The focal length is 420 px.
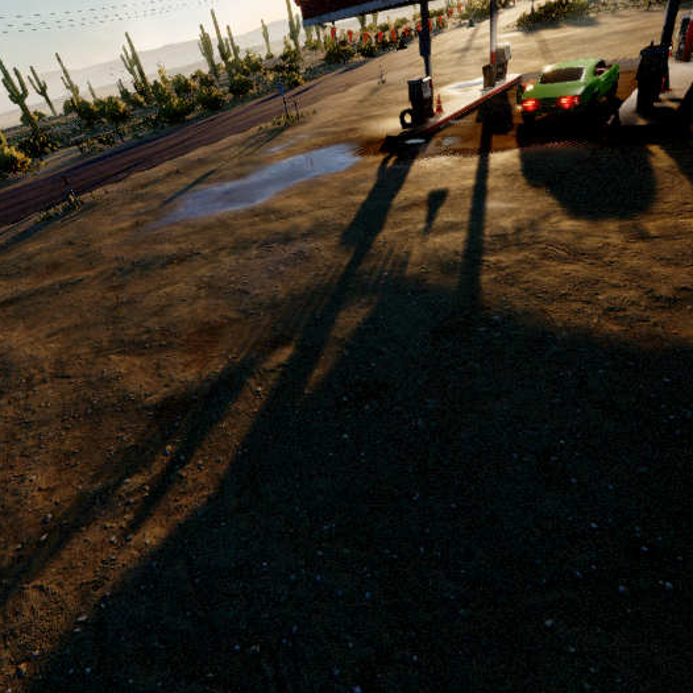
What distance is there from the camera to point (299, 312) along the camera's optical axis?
23.9 feet

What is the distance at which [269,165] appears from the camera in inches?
620

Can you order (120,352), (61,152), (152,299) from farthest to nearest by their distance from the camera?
(61,152), (152,299), (120,352)

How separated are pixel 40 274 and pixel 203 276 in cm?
547

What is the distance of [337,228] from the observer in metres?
9.72

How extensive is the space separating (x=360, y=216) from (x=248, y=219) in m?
3.38

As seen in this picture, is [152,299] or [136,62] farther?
[136,62]

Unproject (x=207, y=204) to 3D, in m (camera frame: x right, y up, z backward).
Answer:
(-4.46, 4.56, -13.18)

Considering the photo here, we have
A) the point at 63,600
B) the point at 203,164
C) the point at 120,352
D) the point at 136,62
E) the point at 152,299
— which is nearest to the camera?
the point at 63,600

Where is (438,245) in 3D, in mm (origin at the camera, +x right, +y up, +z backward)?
(1769, 1973, -8148)

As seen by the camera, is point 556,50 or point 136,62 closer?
point 556,50

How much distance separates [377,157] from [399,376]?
1082 cm

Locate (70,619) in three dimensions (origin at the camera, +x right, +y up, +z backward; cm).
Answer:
(-254, -250, -393)

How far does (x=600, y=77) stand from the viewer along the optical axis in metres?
13.1

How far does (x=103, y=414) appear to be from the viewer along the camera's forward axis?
614 centimetres

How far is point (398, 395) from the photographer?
5.37 m

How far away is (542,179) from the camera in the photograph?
32.0 ft

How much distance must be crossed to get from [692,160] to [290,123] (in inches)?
702

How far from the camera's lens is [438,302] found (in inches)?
264

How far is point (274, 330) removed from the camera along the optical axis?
7040mm

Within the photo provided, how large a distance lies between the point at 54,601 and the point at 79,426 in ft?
8.33

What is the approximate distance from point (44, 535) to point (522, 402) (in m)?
5.58

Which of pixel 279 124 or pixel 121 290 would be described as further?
pixel 279 124
